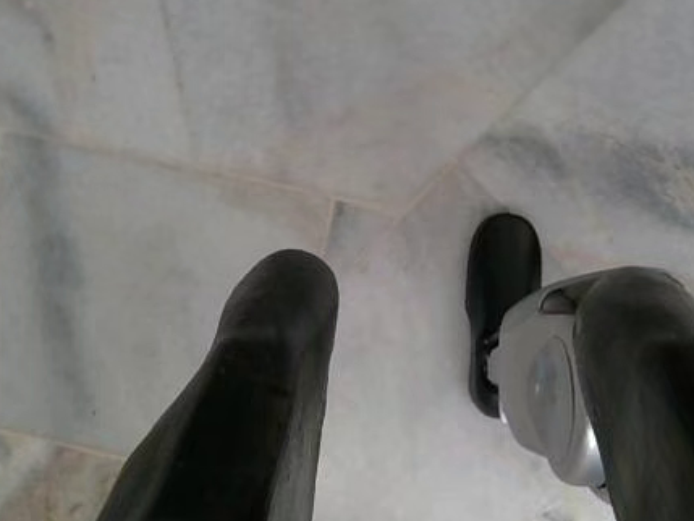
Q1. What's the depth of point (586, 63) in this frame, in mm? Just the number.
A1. 601

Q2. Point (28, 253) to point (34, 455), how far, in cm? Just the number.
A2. 22

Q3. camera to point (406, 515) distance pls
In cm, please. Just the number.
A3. 67

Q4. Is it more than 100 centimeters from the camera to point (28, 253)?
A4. no

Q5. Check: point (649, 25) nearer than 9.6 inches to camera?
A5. no

